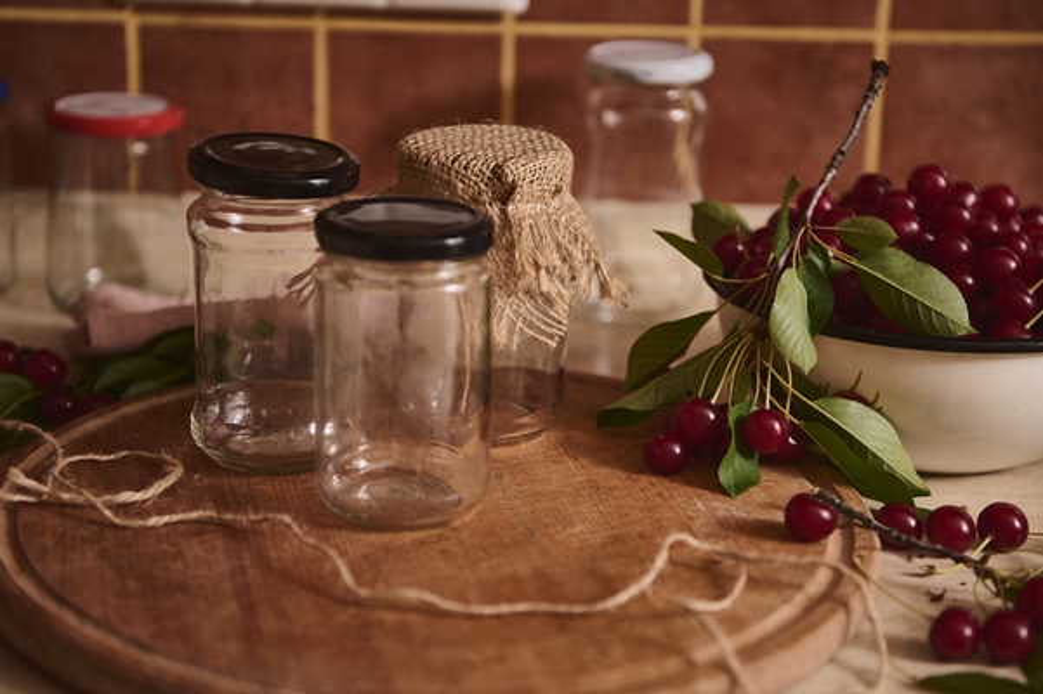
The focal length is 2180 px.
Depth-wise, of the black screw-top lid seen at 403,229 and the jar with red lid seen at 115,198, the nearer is the black screw-top lid.
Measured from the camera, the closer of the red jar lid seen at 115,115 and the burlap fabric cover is the burlap fabric cover.
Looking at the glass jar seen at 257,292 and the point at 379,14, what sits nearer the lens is the glass jar seen at 257,292.
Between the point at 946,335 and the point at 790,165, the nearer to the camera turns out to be the point at 946,335.
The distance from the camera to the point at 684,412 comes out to 0.887m.
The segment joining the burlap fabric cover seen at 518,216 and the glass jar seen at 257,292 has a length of 0.113m.
